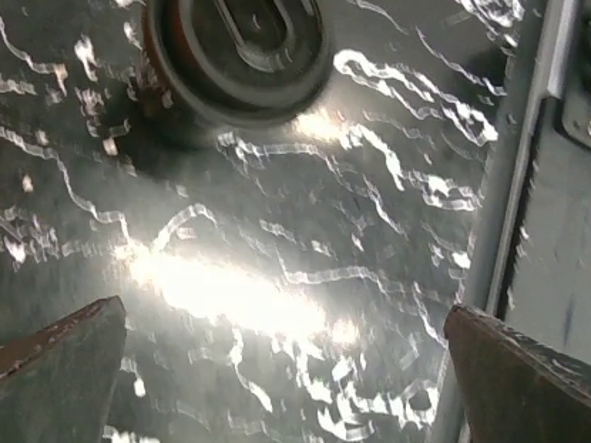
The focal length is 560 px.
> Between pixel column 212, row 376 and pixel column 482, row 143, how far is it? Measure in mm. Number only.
266
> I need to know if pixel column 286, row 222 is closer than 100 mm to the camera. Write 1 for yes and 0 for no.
0
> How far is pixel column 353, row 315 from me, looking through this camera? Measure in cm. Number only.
36.3
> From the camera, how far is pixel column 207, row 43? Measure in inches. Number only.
9.2
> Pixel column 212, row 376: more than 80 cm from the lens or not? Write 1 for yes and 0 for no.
0
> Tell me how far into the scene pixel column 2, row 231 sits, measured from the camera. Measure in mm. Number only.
291
